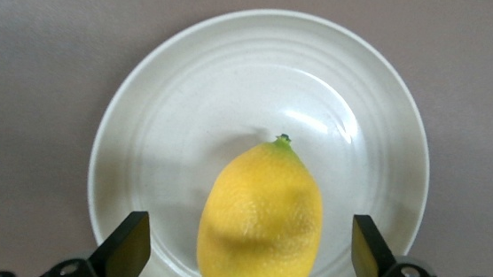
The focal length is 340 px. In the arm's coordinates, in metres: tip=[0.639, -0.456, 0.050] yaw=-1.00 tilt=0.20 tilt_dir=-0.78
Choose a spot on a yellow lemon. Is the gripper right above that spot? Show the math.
Yellow lemon: pixel (261, 226)
Where the gripper would land: (251, 230)
Gap right in the image ~ 0.003 m
Gap up in the image ~ 0.005 m
Image right, in the arm's axes = (cos(yaw), sin(yaw)) = (cos(-1.00), sin(-1.00)) = (0.540, -0.841)
Image up, in the arm's axes = (-sin(yaw), cos(yaw)) = (0.841, 0.540)
Move = gap right * image right + gap up * image up = 0.003 * (0.540, -0.841) + 0.005 * (0.841, 0.540) = (0.006, 0.000) m
Goal = tip + move = (0.639, -0.456) + (0.006, 0.000) = (0.645, -0.456) m
Length of the move = sqrt(0.006**2 + 0.000**2) = 0.006 m
Lined up (within 0.02 m)? 0.006 < 0.02, so yes
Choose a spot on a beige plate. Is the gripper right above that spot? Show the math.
Beige plate: pixel (155, 88)
Where the gripper would land: (251, 230)
Gap right in the image ~ -0.048 m
Gap up in the image ~ 0.069 m
Image right, in the arm's axes = (cos(yaw), sin(yaw)) = (cos(-1.00), sin(-1.00)) = (0.540, -0.841)
Image up, in the arm's axes = (-sin(yaw), cos(yaw)) = (0.841, 0.540)
Move = gap right * image right + gap up * image up = -0.048 * (0.540, -0.841) + 0.069 * (0.841, 0.540) = (0.032, 0.078) m
Goal = tip + move = (0.639, -0.456) + (0.032, 0.078) = (0.671, -0.378) m
Length of the move = sqrt(0.032**2 + 0.078**2) = 0.084 m
Lined up (within 0.02 m)? 0.084 >= 0.02, so no
